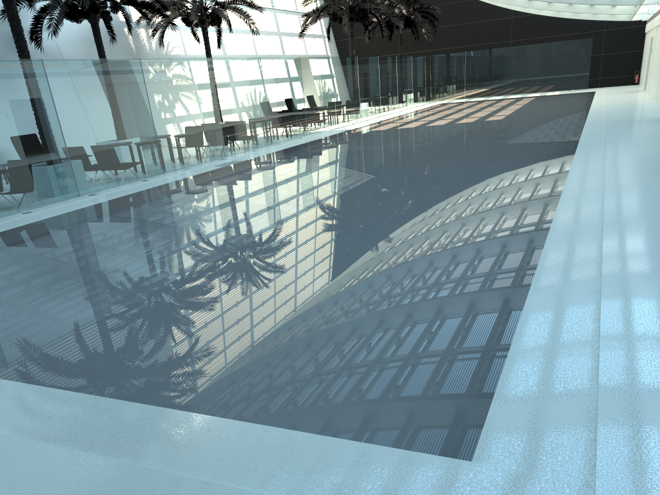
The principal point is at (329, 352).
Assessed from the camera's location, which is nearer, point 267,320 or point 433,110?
point 267,320

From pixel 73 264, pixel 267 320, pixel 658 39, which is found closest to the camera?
pixel 267 320

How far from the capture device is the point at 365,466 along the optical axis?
9.32ft

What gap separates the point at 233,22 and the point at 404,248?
88.4ft

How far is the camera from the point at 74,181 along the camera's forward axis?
39.2 ft

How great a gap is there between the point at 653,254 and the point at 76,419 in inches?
203

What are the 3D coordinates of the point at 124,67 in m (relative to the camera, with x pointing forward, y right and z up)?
(12.89, -4.71, 6.52)

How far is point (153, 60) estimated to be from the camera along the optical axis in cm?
1370

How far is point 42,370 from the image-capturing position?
428cm

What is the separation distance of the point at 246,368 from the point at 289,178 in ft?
29.4

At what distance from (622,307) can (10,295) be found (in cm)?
601

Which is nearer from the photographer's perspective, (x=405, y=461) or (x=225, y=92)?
(x=405, y=461)

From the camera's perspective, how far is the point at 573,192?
8.20 meters

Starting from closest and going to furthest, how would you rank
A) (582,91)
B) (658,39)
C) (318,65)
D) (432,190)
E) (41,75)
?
1. (432,190)
2. (41,75)
3. (318,65)
4. (658,39)
5. (582,91)

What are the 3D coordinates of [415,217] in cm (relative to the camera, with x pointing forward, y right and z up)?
(772, 117, 185)

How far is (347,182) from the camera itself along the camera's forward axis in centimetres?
1094

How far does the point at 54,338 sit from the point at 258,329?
5.94 feet

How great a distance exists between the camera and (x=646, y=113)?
17.1 m

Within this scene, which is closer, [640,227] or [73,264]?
[640,227]

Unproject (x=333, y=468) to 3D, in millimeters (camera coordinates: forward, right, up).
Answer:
(2845, 18, -591)

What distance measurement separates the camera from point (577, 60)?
1261 inches

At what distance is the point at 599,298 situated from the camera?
14.7 ft

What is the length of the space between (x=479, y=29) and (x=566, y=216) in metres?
33.4
